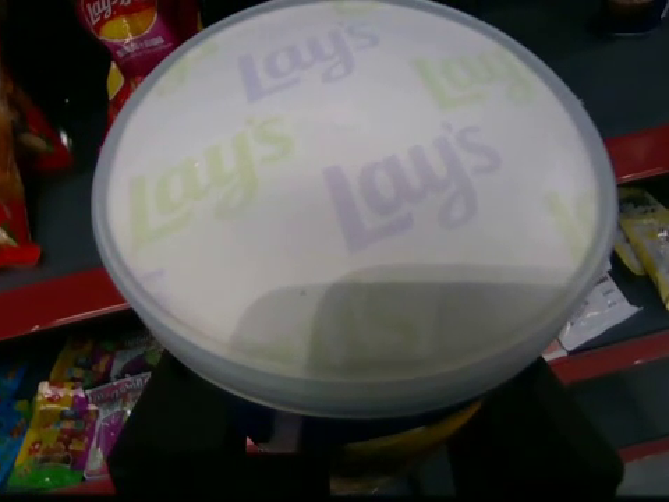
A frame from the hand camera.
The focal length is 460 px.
What's the z-distance of the surface at (647, 300) from the camera?
Answer:
0.737m
Tell me the distance from the camera to the surface at (662, 384).
Answer:
1.036m
What's the camera's distance to the surface at (583, 352)?
Answer:
0.689m
Estimate the distance from the camera to the surface at (661, 374).
Answer:
1.047m
Estimate how far the surface at (647, 300) lies from the surface at (594, 349) in the physical scene.
Answer:
0.135m
Report the depth value at the surface at (55, 223).
Answer:
0.380m
I'd like to know which is nearer the camera: the surface at (562, 69) or the surface at (594, 349).
Answer:
the surface at (562, 69)
